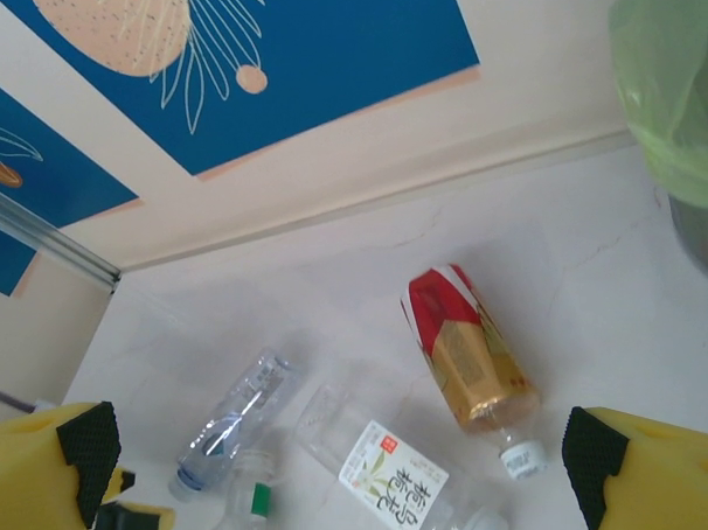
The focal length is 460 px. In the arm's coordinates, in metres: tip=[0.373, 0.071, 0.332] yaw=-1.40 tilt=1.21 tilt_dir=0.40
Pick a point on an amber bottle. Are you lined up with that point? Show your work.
Amber bottle: at (471, 363)
Spot straight below the gripper: below the image
Error right in the image: about -0.030 m
Error up in the image: about 0.132 m
Image right, in the arm's axes = (cos(yaw), sin(yaw)) = (cos(-1.40), sin(-1.40)) = (0.170, -0.985)
Image up, in the arm's axes = (-sin(yaw), cos(yaw)) = (0.985, 0.170)
Move = error right * image right + error up * image up = -0.030 * (0.170, -0.985) + 0.132 * (0.985, 0.170) = (0.125, 0.052) m
Goal = tip + move = (0.373, 0.071) + (0.125, 0.052) = (0.498, 0.123) m
Distance to move = sqrt(0.125^2 + 0.052^2) = 0.135 m
Lined up (within 0.02 m)? 0.135 >= 0.02, so no
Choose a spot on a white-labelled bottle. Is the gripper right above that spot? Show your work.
White-labelled bottle: at (397, 482)
Spot straight below the gripper: below the image
Error right in the image: about -0.106 m
Error up in the image: about 0.057 m
Image right, in the arm's axes = (cos(yaw), sin(yaw)) = (cos(-1.40), sin(-1.40)) = (0.170, -0.985)
Image up, in the arm's axes = (-sin(yaw), cos(yaw)) = (0.985, 0.170)
Move = error right * image right + error up * image up = -0.106 * (0.170, -0.985) + 0.057 * (0.985, 0.170) = (0.038, 0.114) m
Goal = tip + move = (0.373, 0.071) + (0.038, 0.114) = (0.411, 0.185) m
Distance to move = sqrt(0.038^2 + 0.114^2) = 0.120 m
Lined up (within 0.02 m)? 0.120 >= 0.02, so no
